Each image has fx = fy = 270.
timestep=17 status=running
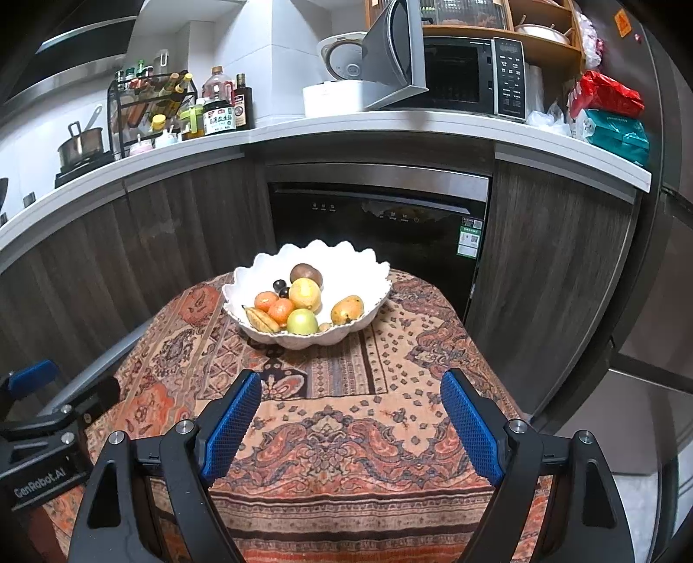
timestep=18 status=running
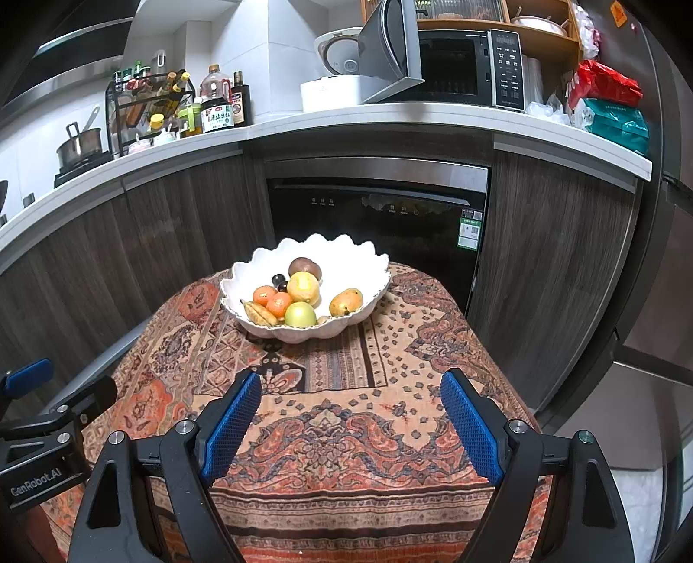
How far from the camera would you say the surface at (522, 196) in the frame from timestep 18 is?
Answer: The camera sees the surface at (522, 196) in the frame from timestep 18 at a depth of 402mm.
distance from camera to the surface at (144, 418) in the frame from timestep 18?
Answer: Along the camera's viewing axis, the surface at (144, 418) in the frame from timestep 18 is 259mm out.
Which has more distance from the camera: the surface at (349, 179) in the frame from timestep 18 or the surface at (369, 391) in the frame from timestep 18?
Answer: From the camera's viewpoint, the farther of the surface at (369, 391) in the frame from timestep 18 and the surface at (349, 179) in the frame from timestep 18 is the surface at (349, 179) in the frame from timestep 18.
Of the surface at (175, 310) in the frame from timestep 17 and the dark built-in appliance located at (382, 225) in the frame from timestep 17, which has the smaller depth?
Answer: The nearer to the camera, of the surface at (175, 310) in the frame from timestep 17 and the dark built-in appliance located at (382, 225) in the frame from timestep 17, is the surface at (175, 310) in the frame from timestep 17.
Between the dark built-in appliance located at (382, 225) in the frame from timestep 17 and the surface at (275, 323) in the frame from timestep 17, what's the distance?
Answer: The estimated distance from the surface at (275, 323) in the frame from timestep 17 to the dark built-in appliance located at (382, 225) in the frame from timestep 17 is 354mm.
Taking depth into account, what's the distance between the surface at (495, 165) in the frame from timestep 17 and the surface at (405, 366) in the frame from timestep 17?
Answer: The segment joining the surface at (495, 165) in the frame from timestep 17 and the surface at (405, 366) in the frame from timestep 17 has a length of 400mm.
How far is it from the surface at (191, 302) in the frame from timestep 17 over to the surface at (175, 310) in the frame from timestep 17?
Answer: The distance of the surface at (191, 302) in the frame from timestep 17 from the surface at (175, 310) in the frame from timestep 17 is about 41mm.
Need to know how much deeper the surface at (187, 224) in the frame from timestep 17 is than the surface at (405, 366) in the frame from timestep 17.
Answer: Seen from the camera, the surface at (187, 224) in the frame from timestep 17 lies further off than the surface at (405, 366) in the frame from timestep 17 by about 213mm.
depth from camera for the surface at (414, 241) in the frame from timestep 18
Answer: The distance between the camera and the surface at (414, 241) in the frame from timestep 18 comes out to 582mm.
